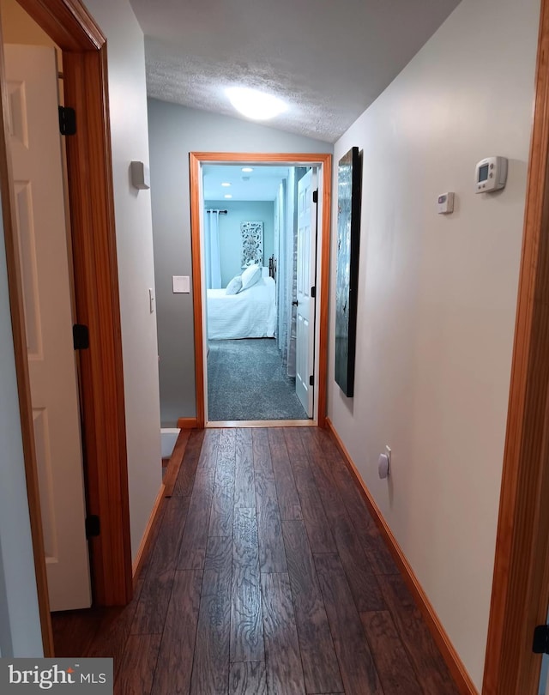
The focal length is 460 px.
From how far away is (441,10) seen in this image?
1.54 m

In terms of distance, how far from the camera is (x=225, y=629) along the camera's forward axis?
5.53ft

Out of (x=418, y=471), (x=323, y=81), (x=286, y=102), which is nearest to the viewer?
(x=418, y=471)

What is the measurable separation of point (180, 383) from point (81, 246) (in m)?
2.16

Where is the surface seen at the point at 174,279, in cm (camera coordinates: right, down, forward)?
(-76, -52, 350)

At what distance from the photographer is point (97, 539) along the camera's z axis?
176cm

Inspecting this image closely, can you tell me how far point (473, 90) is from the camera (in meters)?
1.41

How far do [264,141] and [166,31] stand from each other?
1373 millimetres

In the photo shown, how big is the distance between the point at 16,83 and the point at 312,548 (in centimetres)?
215

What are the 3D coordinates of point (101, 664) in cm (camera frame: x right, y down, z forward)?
(-55, 101, 147)

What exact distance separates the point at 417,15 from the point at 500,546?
5.61 ft

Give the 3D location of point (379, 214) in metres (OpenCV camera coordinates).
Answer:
(0.53, -0.67, 2.35)

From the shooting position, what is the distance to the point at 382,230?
230cm

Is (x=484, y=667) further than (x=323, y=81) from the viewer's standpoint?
No

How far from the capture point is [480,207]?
1.36 metres

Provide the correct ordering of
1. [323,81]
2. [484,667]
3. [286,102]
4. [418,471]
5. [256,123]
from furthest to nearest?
[256,123], [286,102], [323,81], [418,471], [484,667]

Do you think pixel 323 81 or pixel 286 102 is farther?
pixel 286 102

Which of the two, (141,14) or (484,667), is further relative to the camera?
(141,14)

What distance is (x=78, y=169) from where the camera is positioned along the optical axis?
5.06 feet

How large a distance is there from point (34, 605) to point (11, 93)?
1471 millimetres

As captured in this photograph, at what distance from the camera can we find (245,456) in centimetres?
318

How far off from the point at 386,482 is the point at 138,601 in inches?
47.3

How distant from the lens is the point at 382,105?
2.30 m
